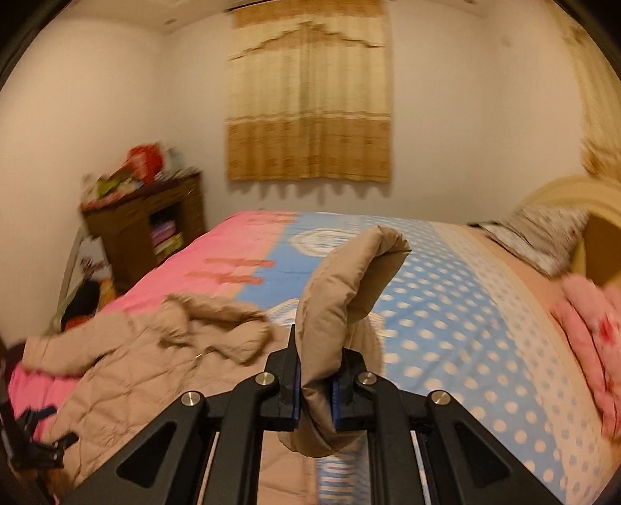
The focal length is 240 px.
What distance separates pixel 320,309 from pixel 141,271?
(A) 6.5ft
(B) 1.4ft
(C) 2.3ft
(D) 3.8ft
(A)
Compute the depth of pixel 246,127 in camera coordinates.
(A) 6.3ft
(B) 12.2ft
(A)
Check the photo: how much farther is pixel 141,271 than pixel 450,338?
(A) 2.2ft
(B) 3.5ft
(B)
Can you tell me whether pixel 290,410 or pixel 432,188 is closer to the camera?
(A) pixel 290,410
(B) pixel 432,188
(A)
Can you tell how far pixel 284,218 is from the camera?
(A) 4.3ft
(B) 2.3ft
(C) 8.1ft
(A)
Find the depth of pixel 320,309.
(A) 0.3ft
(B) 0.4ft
(A)
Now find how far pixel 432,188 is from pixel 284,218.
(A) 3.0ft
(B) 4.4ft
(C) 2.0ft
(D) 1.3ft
(B)
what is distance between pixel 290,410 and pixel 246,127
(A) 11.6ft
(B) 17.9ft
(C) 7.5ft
(C)
